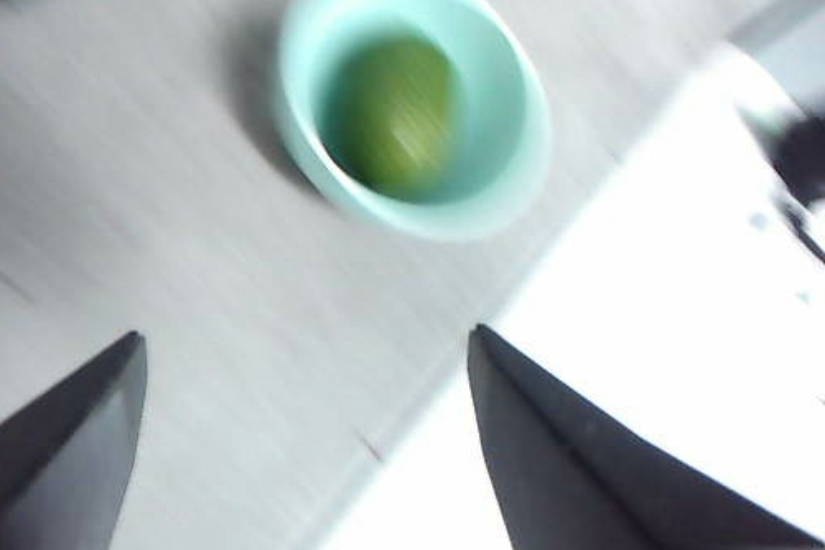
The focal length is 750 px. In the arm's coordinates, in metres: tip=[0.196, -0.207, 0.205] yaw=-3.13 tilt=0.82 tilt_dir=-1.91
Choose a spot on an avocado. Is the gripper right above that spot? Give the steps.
Avocado: pixel (397, 116)
Where the gripper would land: (145, 428)
Gap right in the image ≈ 0.087 m
Gap up in the image ≈ 0.123 m
Image right, in the arm's axes = (cos(yaw), sin(yaw)) = (cos(-3.13), sin(-3.13)) = (-1.000, -0.012)
Image up, in the arm's axes = (-sin(yaw), cos(yaw)) = (0.012, -1.000)
Move = gap right · image right + gap up · image up = 0.087 · (-1.000, -0.012) + 0.123 · (0.012, -1.000) = (-0.086, -0.124) m
Target = tip + move = (0.196, -0.207) + (-0.086, -0.124) = (0.110, -0.331) m
Length of the move = √((-0.086)² + (-0.124)²) = 0.151 m
Lined up (within 0.02 m)? 0.151 ≥ 0.02, so no
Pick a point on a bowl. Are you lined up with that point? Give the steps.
Bowl: pixel (496, 127)
Where the gripper would land: (145, 428)
Gap right in the image ≈ 0.143 m
Gap up in the image ≈ 0.131 m
Image right, in the arm's axes = (cos(yaw), sin(yaw)) = (cos(-3.13), sin(-3.13)) = (-1.000, -0.012)
Image up, in the arm's axes = (-sin(yaw), cos(yaw)) = (0.012, -1.000)
Move = gap right · image right + gap up · image up = 0.143 · (-1.000, -0.012) + 0.131 · (0.012, -1.000) = (-0.141, -0.133) m
Target = tip + move = (0.196, -0.207) + (-0.141, -0.133) = (0.055, -0.340) m
Length of the move = √((-0.141)² + (-0.133)²) = 0.194 m
Lined up (within 0.02 m)? 0.194 ≥ 0.02, so no
